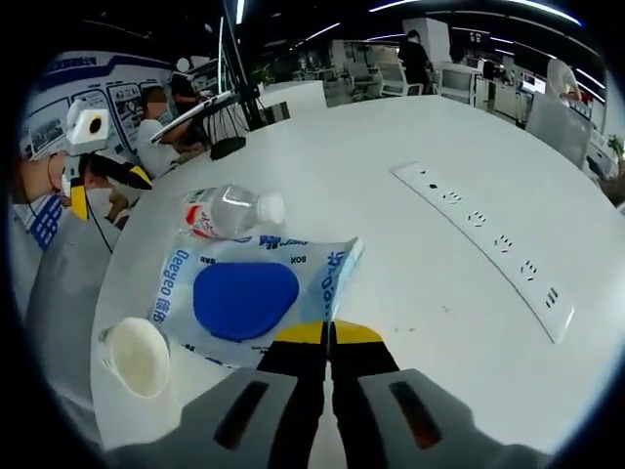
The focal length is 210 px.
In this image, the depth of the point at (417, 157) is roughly 29.2 cm.
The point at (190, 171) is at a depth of 45.0 cm.
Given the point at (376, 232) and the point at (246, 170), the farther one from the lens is the point at (246, 170).
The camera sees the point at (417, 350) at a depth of 11.6 cm.
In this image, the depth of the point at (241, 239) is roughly 20.9 cm.
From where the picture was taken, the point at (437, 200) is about 21.5 cm away.
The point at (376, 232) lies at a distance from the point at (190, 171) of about 49.9 cm.
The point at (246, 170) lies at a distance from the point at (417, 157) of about 30.2 cm.
